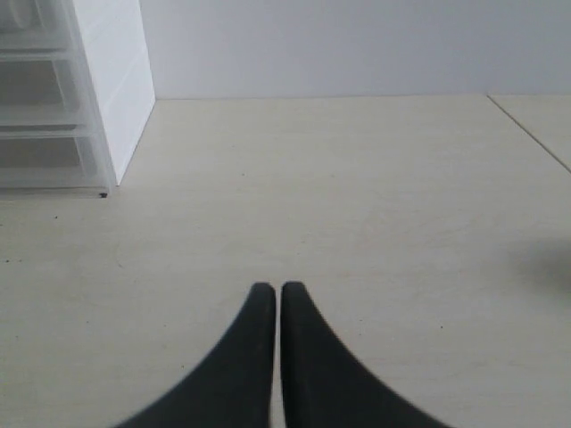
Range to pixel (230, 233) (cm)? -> Around 41.4 centimeters.
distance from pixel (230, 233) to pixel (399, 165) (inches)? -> Around 8.8 inches.
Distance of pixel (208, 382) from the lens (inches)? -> Around 2.8 inches.
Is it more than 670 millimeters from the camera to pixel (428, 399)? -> No.
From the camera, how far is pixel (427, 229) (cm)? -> Around 42.1 centimeters.
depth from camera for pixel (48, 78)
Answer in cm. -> Around 40.3 centimeters.
